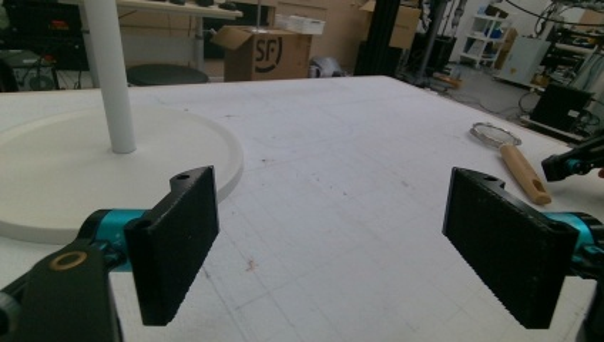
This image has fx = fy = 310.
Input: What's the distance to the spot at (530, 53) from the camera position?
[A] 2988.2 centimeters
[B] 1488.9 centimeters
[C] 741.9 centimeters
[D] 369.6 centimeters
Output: [D] 369.6 centimeters
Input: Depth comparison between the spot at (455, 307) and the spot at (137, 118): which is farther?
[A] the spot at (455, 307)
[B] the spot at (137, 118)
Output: [B] the spot at (137, 118)
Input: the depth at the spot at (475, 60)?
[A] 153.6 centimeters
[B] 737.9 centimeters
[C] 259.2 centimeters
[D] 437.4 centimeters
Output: [D] 437.4 centimeters
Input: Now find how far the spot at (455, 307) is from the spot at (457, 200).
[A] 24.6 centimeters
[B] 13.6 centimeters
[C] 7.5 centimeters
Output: [B] 13.6 centimeters
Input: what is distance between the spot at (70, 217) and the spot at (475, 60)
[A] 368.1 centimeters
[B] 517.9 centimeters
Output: [B] 517.9 centimeters
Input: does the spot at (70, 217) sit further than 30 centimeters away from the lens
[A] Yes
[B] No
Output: [B] No
